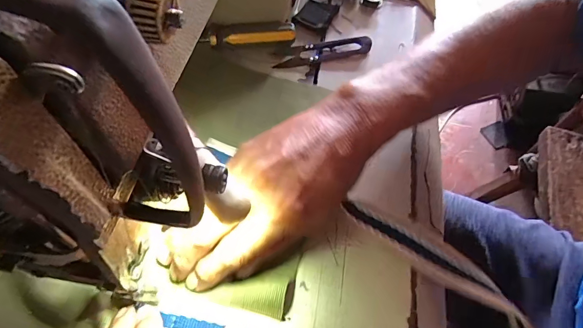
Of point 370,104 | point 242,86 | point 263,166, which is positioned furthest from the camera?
point 242,86

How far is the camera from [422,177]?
12.64 inches

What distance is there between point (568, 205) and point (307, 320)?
0.587 metres

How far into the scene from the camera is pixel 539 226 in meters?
0.460

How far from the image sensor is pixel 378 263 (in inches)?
10.87

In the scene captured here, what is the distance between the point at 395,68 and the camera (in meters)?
0.276

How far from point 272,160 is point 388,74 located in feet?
0.367

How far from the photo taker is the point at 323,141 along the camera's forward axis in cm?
24.2

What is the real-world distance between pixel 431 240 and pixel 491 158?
1.120 meters

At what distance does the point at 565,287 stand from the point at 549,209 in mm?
269

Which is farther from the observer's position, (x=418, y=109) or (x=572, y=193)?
(x=572, y=193)

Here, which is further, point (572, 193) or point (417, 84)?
point (572, 193)

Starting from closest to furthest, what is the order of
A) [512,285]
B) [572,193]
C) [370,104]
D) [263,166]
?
[263,166], [370,104], [512,285], [572,193]

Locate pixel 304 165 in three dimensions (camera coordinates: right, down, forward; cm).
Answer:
(0.8, 0.1, 23.2)

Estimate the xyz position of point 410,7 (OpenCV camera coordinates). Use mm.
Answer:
(135, -177, 420)

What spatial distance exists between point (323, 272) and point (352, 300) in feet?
0.088

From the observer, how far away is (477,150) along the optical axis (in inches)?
48.89

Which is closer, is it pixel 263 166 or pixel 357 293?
pixel 263 166

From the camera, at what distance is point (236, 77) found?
1.185 feet

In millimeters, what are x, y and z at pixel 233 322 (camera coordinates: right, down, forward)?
(-37, 100, 249)

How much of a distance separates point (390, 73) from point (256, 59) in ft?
0.498

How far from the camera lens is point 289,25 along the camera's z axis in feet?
1.233

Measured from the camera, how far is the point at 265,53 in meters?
0.376
